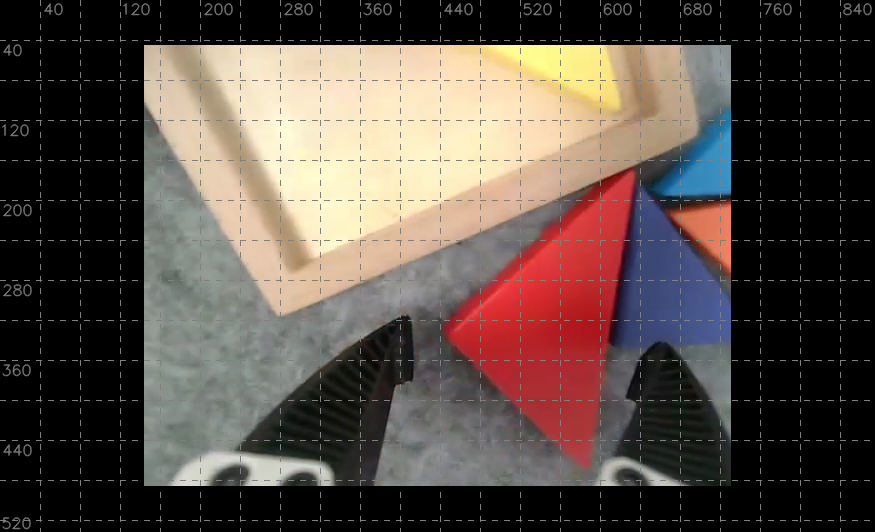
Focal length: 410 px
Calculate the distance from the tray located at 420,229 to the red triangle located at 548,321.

4.7 centimeters.

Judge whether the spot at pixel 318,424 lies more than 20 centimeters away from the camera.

No.

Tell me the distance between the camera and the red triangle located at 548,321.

12.2 centimeters.

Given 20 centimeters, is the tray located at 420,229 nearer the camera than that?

Yes.

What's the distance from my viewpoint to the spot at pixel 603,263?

11.8 centimeters.

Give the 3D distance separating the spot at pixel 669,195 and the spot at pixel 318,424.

11.5 centimeters.

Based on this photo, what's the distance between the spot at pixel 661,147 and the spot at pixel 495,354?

7.3 centimeters.

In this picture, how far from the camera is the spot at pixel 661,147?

11.2 centimeters.

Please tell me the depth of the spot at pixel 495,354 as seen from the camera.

12.3 centimeters.

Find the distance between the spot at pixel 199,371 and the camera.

12.4 centimeters.

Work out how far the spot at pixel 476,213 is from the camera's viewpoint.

11.2 centimeters.

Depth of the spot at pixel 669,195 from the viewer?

12.5 centimeters.

